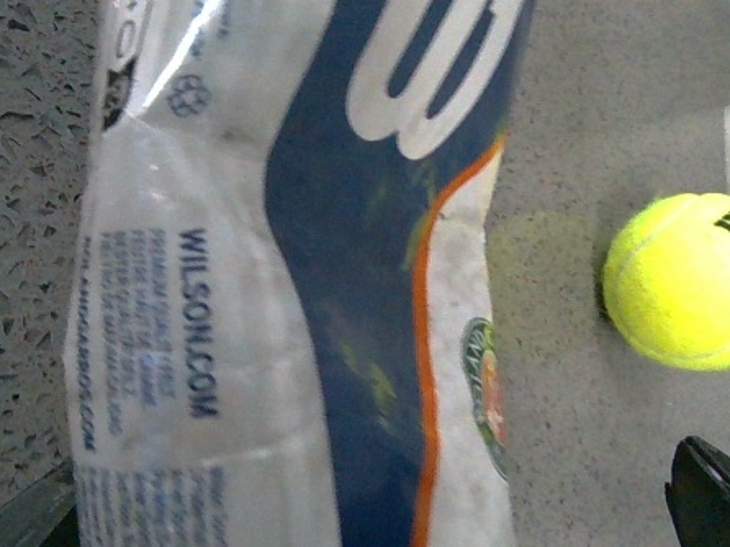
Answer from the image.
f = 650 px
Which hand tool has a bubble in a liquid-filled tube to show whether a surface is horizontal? A spirit level
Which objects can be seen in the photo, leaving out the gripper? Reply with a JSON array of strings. ["Wilson package", "tennis ball"]
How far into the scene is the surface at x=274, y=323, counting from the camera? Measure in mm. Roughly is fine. 68mm
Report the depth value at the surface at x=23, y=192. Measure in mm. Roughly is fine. 107mm
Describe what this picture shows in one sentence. A white and dark blue Wilson package with an orange stripe fills much of the view above a speckled grey surface, with a yellow tennis ball to its right.
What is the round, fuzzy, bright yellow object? A tennis ball
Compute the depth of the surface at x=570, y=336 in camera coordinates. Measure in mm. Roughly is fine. 250mm
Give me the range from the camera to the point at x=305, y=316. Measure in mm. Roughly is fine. 72mm
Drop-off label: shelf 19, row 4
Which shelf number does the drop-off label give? Shelf 19
